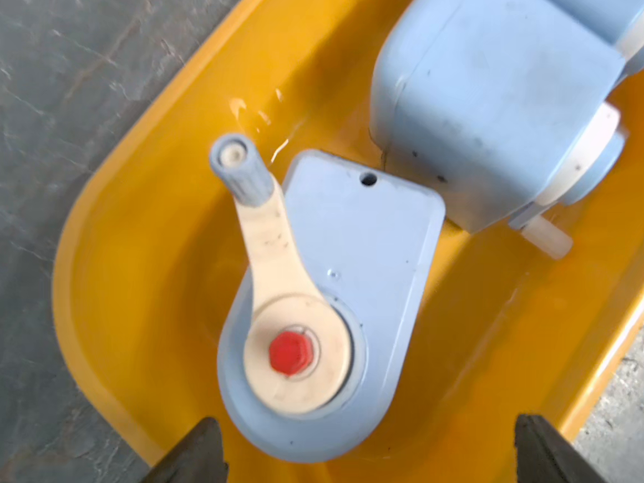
Query: Checking: how far is the yellow tray at x=527, y=328 from my camera right now? Roughly is fine.
Result: 153 mm.
Query: Check whether the end effector's approach axis comes within 50 mm of the yellow tray at x=527, y=328.
Result: No.
